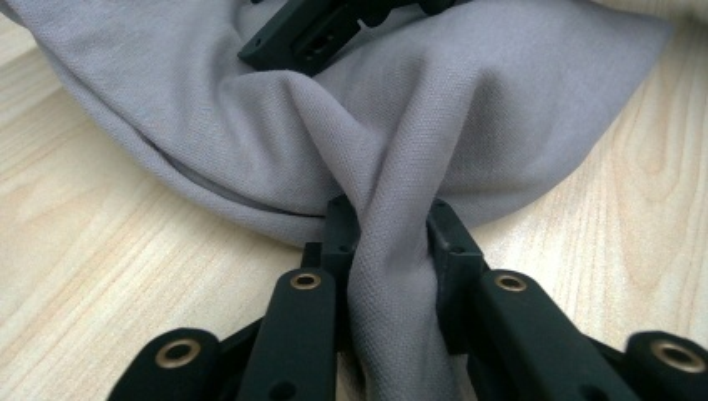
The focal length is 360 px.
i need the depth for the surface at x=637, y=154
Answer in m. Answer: About 0.139 m
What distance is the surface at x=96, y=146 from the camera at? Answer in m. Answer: About 0.132 m
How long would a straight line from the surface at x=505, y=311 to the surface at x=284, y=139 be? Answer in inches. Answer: About 2.6 in
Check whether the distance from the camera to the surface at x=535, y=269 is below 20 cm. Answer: Yes
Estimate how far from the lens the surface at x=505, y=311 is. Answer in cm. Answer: About 6.3 cm
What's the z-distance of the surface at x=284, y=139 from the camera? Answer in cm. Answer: About 9.5 cm
